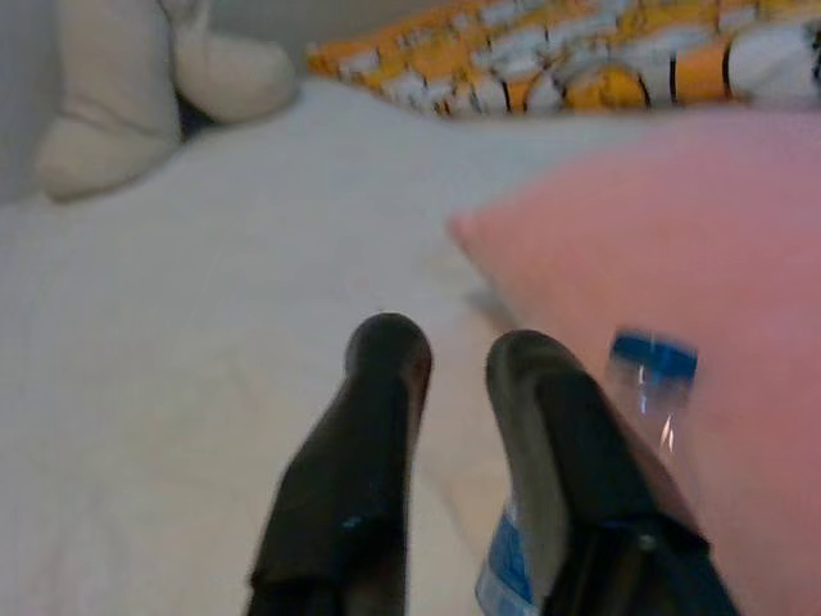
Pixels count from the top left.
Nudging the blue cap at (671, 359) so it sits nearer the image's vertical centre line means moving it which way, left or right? left
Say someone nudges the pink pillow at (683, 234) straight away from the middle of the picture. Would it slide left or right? right
